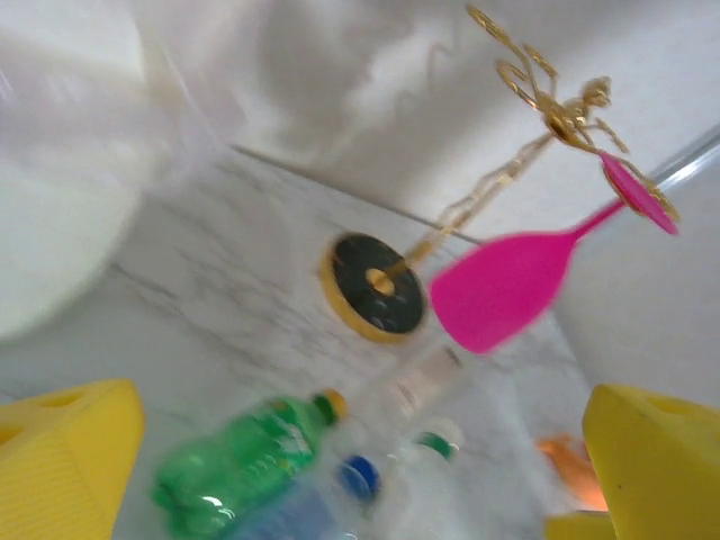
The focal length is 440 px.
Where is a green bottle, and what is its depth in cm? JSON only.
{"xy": [218, 477], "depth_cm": 28.0}
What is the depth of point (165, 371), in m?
0.352
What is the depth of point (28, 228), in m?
0.335
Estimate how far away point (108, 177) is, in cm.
41.8
